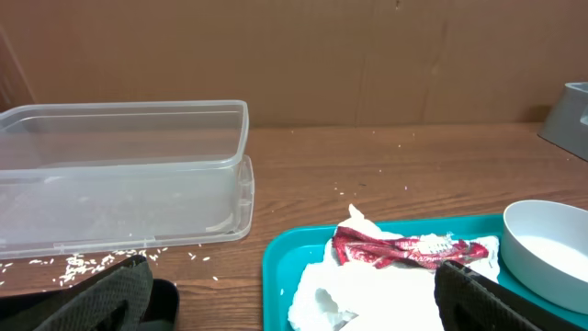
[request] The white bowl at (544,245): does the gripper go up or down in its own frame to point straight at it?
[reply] Down.
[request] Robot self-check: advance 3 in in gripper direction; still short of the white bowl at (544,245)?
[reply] Yes.
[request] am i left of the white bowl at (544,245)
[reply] Yes.
